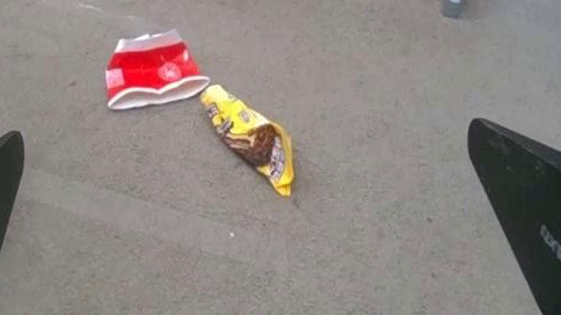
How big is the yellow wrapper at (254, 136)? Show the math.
True span ≈ 18.8 cm
Edges: (205, 91), (294, 173)
Span in pixels = sqrt((294 - 205)^2 + (173 - 91)^2) = 121 px
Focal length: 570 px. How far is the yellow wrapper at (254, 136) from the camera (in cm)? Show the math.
Depth = focal length * true span / span in pixels = 570 * 18.8 / 121 = 88.6 cm
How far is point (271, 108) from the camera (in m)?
0.930
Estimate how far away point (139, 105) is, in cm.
90.1
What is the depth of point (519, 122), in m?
0.951
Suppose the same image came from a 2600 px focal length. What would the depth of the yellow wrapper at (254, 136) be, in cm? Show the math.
Depth = focal length * true span / span in pixels = 2600 * 18.8 / 121 = 404.0 cm
